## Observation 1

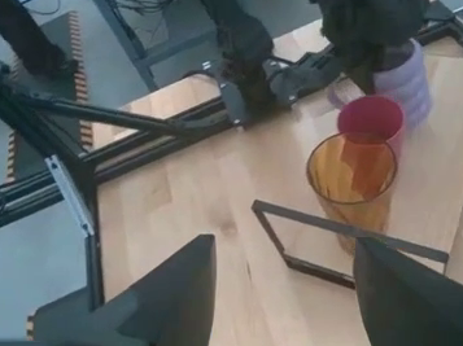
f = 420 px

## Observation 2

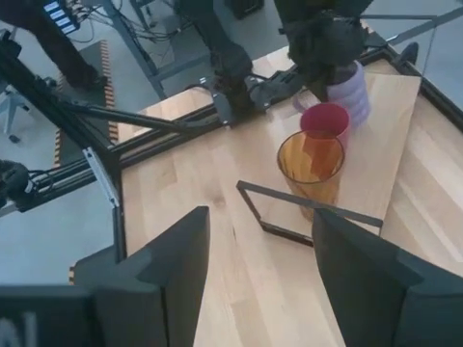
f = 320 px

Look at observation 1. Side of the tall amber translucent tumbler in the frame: right.
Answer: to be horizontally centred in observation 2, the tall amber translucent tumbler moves left.
